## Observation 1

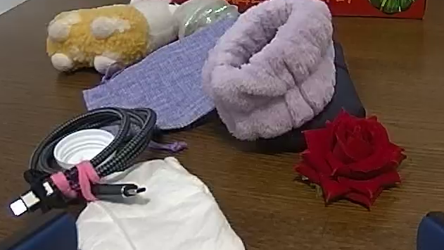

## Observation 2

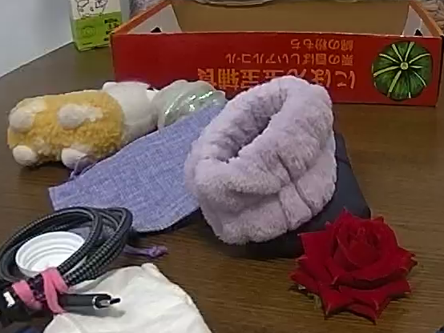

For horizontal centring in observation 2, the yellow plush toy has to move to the right.
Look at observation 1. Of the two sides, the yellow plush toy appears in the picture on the left.
